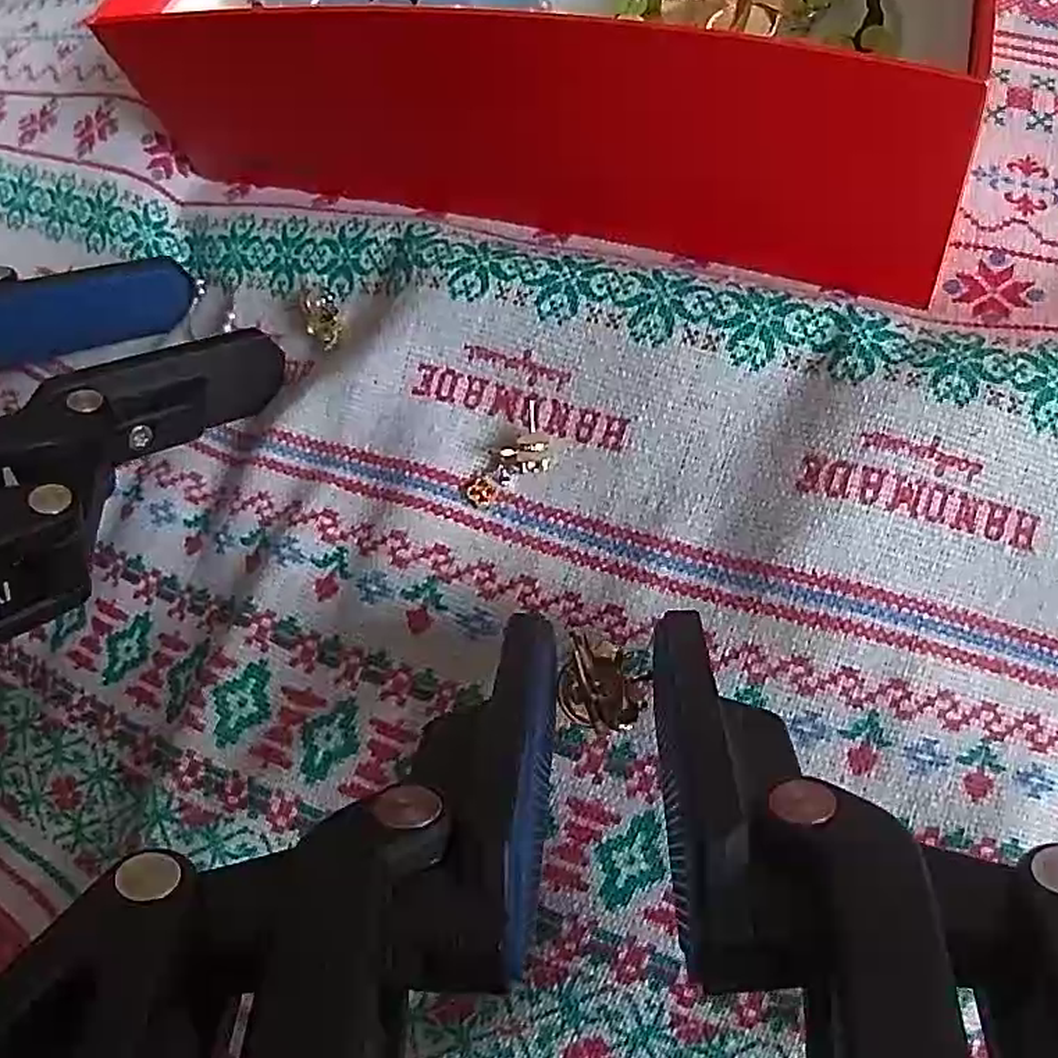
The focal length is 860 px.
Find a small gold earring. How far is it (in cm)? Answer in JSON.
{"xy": [599, 679], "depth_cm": 13.1}
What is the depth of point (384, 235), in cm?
17.0
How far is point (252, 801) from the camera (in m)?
0.125
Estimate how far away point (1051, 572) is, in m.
0.124
